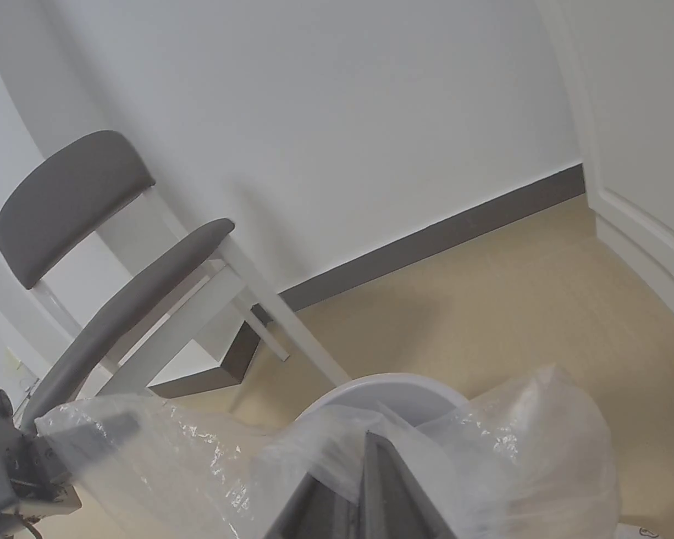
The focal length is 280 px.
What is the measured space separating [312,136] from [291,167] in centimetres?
10.2

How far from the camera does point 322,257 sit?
894mm

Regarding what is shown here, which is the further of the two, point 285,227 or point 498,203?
point 285,227

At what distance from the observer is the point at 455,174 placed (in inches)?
27.56

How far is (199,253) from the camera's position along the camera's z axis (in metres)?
0.323

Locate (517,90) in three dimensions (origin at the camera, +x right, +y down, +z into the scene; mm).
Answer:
(433, -447, 555)

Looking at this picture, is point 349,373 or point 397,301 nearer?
point 349,373

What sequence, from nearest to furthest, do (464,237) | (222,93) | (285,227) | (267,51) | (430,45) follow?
(430,45), (267,51), (222,93), (464,237), (285,227)

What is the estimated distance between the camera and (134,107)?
0.696 metres

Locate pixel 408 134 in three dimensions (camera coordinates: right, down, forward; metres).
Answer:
(0.175, -0.341, 0.666)

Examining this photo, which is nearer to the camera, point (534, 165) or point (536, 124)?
point (536, 124)

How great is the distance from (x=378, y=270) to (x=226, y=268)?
59.3cm

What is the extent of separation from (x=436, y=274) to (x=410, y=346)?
0.809ft

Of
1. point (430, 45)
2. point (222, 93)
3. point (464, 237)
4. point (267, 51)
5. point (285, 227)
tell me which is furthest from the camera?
point (285, 227)

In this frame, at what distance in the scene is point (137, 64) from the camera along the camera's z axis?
625 mm

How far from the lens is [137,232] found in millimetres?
726

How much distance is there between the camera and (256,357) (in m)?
0.914

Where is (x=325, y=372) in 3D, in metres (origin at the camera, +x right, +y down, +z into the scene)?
(-0.020, 0.178, 0.471)

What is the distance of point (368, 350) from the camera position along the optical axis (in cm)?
65.9

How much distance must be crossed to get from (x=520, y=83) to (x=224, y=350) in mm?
1114

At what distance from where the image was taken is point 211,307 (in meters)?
0.350

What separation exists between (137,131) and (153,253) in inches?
15.45

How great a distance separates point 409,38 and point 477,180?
1.298 ft
